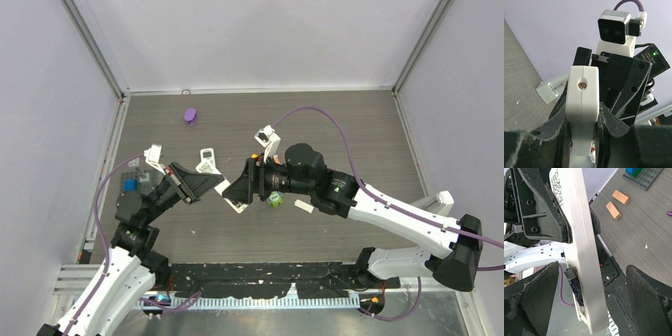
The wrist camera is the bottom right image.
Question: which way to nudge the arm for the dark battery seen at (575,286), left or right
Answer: Left

